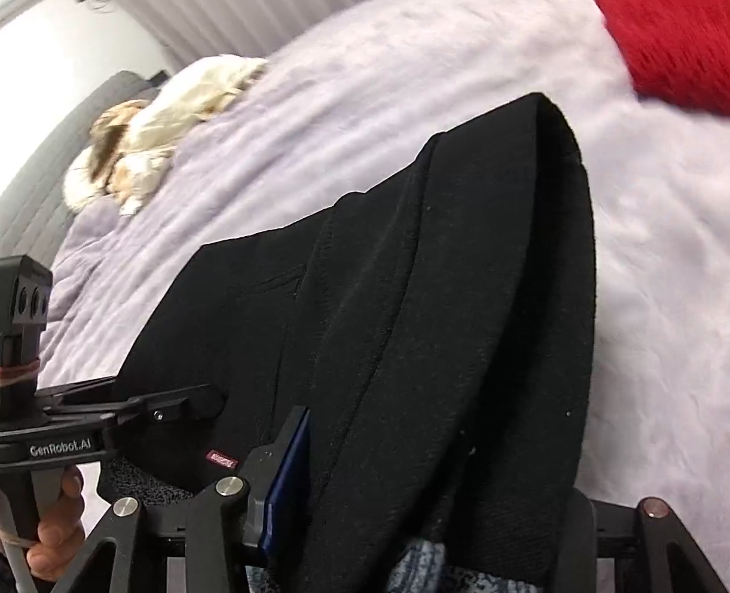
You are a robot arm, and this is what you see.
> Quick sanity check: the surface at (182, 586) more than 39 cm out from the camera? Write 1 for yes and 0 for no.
0
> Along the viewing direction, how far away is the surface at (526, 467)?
6.8 cm.
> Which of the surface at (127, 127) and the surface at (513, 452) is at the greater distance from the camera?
The surface at (127, 127).
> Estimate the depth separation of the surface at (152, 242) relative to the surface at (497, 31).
20.6 cm.
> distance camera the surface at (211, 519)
6.2 cm.
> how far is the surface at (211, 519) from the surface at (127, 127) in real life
123.3 cm.
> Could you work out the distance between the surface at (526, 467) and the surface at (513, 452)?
0.5 cm.
